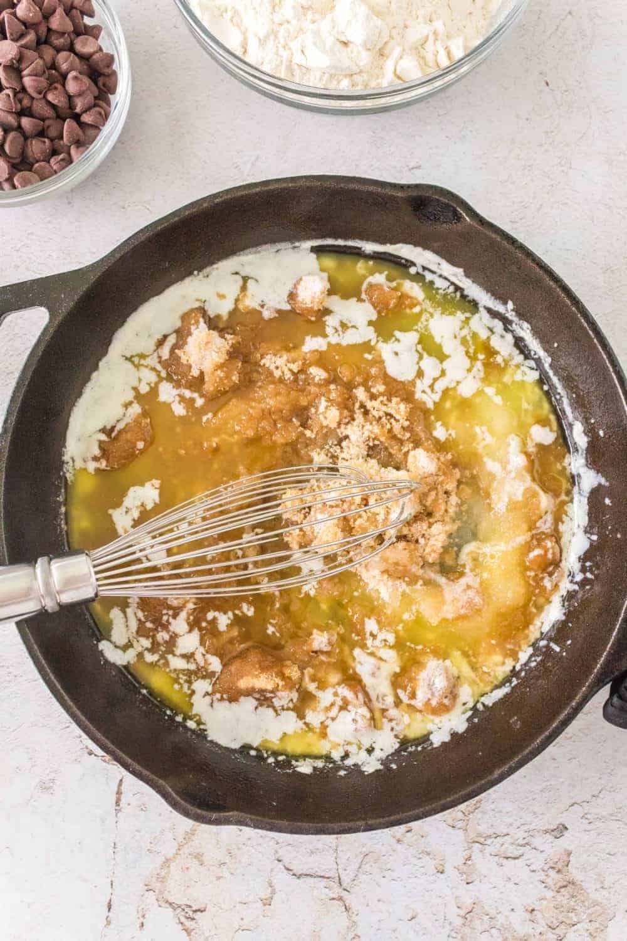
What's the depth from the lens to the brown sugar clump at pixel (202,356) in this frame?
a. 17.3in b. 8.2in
a. 17.3in
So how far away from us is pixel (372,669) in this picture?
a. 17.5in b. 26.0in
a. 17.5in
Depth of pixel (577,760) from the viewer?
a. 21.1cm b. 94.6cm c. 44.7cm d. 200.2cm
c. 44.7cm
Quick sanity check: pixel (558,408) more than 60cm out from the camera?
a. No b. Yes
a. No
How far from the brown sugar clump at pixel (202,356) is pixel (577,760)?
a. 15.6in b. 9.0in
b. 9.0in
